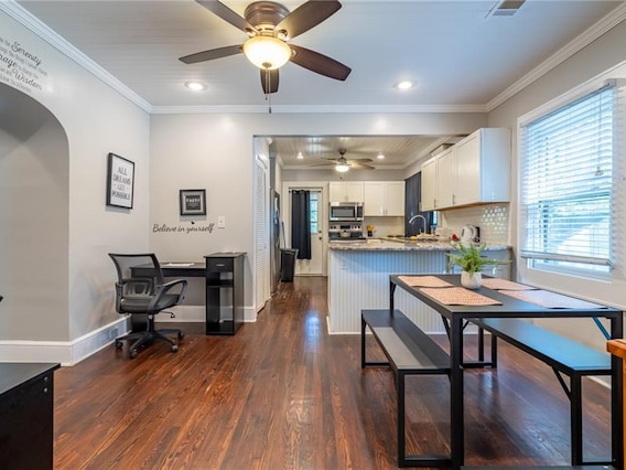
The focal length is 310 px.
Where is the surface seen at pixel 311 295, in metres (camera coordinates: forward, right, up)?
(5.42, -0.02, -1.04)

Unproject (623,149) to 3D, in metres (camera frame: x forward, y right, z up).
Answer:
(1.98, 2.03, 0.56)

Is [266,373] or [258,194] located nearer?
[266,373]

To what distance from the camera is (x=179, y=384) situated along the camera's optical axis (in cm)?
228

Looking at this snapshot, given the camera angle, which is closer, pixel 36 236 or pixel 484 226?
pixel 36 236

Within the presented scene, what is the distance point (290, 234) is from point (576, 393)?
20.8ft

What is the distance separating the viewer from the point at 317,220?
7511 mm

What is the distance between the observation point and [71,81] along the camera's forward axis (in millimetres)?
2639

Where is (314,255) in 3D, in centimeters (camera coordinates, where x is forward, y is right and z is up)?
(759, 5, -50)

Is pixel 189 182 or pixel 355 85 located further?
pixel 189 182

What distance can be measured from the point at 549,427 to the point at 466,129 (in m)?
3.16

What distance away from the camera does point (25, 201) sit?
8.47 ft

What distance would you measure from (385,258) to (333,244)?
0.58 metres

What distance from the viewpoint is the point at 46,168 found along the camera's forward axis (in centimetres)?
259

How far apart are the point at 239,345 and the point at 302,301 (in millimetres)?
1930

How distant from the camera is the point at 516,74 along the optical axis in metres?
2.92

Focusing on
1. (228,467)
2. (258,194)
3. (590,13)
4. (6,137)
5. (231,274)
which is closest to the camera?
(228,467)

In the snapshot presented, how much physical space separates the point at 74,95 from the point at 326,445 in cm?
324

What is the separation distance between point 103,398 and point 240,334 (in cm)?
142

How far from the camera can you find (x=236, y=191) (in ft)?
12.5

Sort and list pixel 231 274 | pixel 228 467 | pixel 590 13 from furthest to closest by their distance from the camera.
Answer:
pixel 231 274, pixel 590 13, pixel 228 467

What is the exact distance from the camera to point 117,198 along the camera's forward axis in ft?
10.5

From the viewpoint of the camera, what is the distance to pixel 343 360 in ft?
8.77
